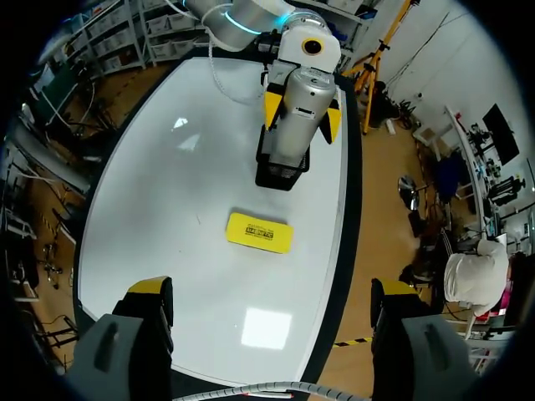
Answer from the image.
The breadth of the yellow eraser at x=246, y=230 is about 47 mm.
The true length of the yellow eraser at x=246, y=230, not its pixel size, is 108 mm.
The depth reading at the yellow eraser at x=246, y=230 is 285 mm.
